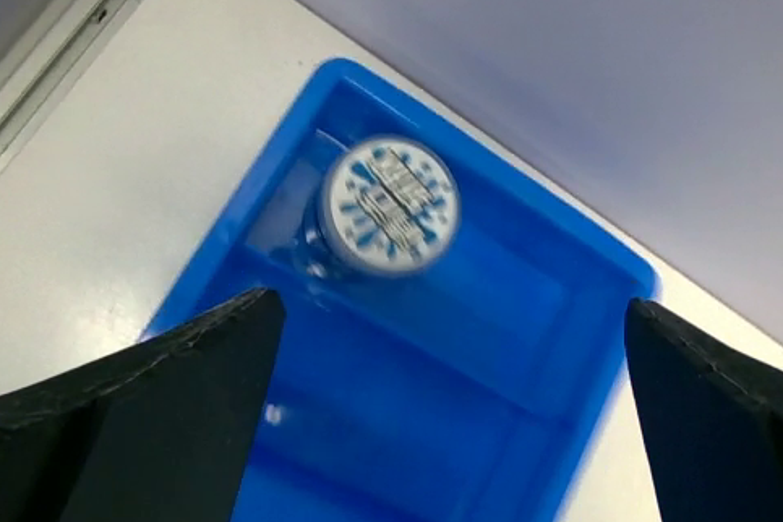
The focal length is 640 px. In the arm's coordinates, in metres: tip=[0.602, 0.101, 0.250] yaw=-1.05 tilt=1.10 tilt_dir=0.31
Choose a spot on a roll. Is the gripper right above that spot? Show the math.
Roll: at (388, 205)
Spot straight below the gripper: (316, 329)
Error right in the picture ≈ 0.019 m
Error up in the picture ≈ 0.055 m
Picture right, in the arm's axes = (cos(yaw), sin(yaw)) = (cos(-1.05), sin(-1.05)) = (0.498, -0.867)
Picture up, in the arm's axes = (-sin(yaw), cos(yaw)) = (0.867, 0.498)
Move = error right · picture right + error up · picture up = 0.019 · (0.498, -0.867) + 0.055 · (0.867, 0.498) = (0.057, 0.011) m
Goal = tip + move = (0.602, 0.101) + (0.057, 0.011) = (0.659, 0.112) m
Length of the move = √(0.057² + 0.011²) = 0.058 m
Lined up (within 0.02 m)? 0.058 ≥ 0.02, so no
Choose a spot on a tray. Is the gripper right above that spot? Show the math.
Tray: at (634, 279)
Spot straight below the gripper: (316, 329)
Error right in the picture ≈ 0.148 m
Error up in the picture ≈ 0.026 m
Picture right, in the arm's axes = (cos(yaw), sin(yaw)) = (cos(-1.05), sin(-1.05)) = (0.498, -0.867)
Picture up, in the arm's axes = (-sin(yaw), cos(yaw)) = (0.867, 0.498)
Move = error right · picture right + error up · picture up = 0.148 · (0.498, -0.867) + 0.026 · (0.867, 0.498) = (0.096, -0.115) m
Goal = tip + move = (0.602, 0.101) + (0.096, -0.115) = (0.698, -0.014) m
Length of the move = √(0.096² + (-0.115)²) = 0.150 m
Lined up (within 0.02 m)? 0.150 ≥ 0.02, so no
